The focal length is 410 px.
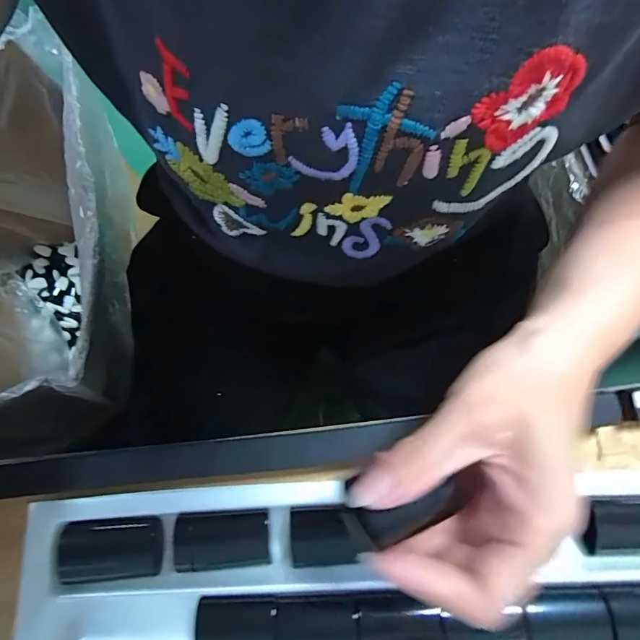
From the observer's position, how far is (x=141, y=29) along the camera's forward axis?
0.608ft

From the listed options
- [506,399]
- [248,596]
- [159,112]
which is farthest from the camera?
[248,596]

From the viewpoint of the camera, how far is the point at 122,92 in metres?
0.24

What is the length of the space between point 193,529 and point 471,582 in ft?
0.57

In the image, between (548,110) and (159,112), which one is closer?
(548,110)

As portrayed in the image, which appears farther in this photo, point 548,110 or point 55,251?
point 55,251

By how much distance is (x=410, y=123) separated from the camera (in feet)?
0.60

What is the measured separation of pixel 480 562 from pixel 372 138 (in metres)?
0.19

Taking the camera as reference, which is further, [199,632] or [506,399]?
[199,632]

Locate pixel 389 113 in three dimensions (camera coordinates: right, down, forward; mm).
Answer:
(31, -93, 183)

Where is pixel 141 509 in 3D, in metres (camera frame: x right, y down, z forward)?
(-0.115, 0.122, 0.260)

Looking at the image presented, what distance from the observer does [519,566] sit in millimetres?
150

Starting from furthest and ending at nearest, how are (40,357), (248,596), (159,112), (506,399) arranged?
1. (40,357)
2. (248,596)
3. (159,112)
4. (506,399)

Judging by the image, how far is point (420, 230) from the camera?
10.03 inches

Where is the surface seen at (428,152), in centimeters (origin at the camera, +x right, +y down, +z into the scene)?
(5.1, -7.9, 19.2)

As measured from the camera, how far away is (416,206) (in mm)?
232

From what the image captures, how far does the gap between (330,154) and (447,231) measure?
9.6 cm

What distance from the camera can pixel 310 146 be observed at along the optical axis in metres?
0.20

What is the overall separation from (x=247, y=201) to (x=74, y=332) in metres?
0.82

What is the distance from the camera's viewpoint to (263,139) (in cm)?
19.7

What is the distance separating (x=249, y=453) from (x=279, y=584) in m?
0.08

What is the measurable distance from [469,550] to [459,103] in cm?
18.8

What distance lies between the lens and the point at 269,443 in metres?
0.28
